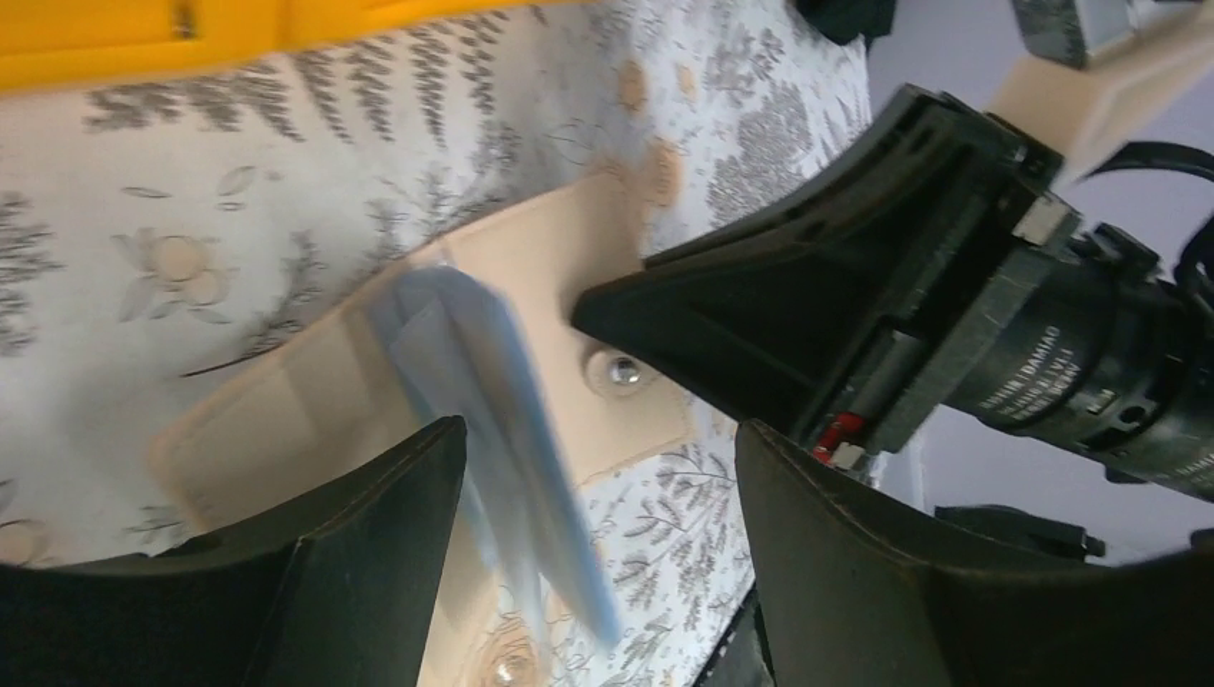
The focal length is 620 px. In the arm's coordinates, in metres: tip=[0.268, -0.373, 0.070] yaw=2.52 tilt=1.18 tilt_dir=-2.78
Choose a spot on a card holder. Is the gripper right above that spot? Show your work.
Card holder: at (309, 414)
Going straight down, the gripper lands at: (485, 416)
Offset right in the picture ≈ -0.041 m
Offset up in the picture ≈ 0.003 m
Picture right, in the arm's axes = (cos(yaw), sin(yaw)) = (cos(2.52), sin(2.52)) = (-0.813, 0.582)
Picture up, in the arm's axes = (-sin(yaw), cos(yaw)) = (-0.582, -0.813)
Move = offset right · picture right + offset up · picture up = -0.041 · (-0.813, 0.582) + 0.003 · (-0.582, -0.813) = (0.032, -0.026) m
Target = tip + move = (0.268, -0.373) + (0.032, -0.026) = (0.300, -0.399) m
Distance to move = √(0.032² + (-0.026)²) = 0.041 m
Lined up (within 0.02 m)? 0.041 ≥ 0.02, so no
